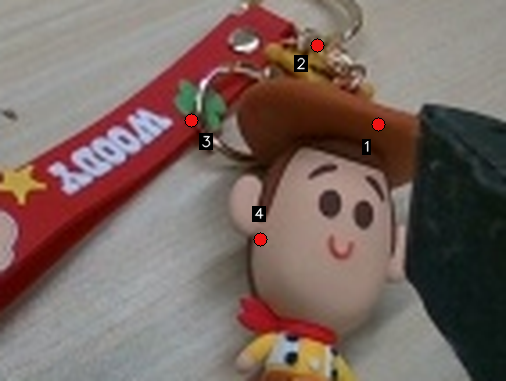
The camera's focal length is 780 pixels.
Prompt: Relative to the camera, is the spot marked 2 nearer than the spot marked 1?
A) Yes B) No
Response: B) No

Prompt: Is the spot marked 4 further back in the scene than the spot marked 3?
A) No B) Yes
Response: A) No

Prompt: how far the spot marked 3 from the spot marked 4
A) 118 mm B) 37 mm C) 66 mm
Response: B) 37 mm

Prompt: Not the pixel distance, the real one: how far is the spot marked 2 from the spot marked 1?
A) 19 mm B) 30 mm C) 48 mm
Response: C) 48 mm

